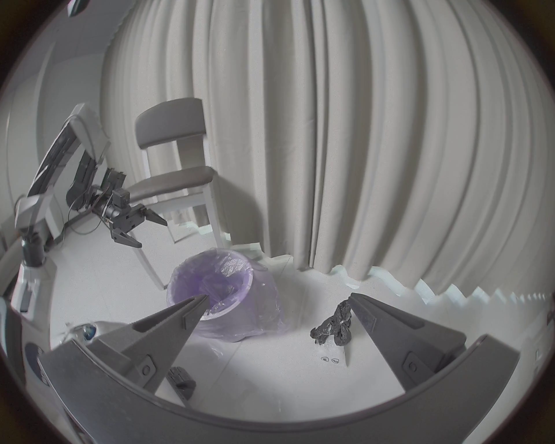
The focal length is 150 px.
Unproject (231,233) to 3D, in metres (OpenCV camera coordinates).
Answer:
(-0.242, 0.060, 0.769)

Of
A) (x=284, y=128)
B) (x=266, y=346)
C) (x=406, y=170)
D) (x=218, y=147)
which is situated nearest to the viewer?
(x=406, y=170)

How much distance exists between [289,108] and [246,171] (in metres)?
0.310

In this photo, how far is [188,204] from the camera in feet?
1.500

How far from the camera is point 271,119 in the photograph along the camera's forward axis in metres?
0.426

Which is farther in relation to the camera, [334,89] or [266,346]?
[266,346]

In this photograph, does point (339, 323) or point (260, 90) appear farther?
point (260, 90)

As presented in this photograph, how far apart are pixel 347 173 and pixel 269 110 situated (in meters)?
0.312

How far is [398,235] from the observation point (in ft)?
1.494

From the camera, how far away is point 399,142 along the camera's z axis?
0.969 ft

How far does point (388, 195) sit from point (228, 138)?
60.6 centimetres

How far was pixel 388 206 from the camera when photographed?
38.4 centimetres

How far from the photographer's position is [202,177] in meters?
0.431

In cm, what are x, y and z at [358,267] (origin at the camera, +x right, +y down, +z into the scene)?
(31.7, 17.5, 52.8)

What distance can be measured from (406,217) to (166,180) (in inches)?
33.71

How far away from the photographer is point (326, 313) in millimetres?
476

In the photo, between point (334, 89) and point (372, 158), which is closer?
point (334, 89)

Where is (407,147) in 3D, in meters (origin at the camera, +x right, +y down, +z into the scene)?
(0.350, -0.201, 0.294)

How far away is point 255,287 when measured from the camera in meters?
0.340

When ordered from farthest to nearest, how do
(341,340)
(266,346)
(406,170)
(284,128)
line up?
(284,128) → (266,346) → (406,170) → (341,340)

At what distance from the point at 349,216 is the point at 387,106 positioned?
1.188ft

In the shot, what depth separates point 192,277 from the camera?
387 mm

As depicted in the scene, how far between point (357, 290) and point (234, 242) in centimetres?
64.8
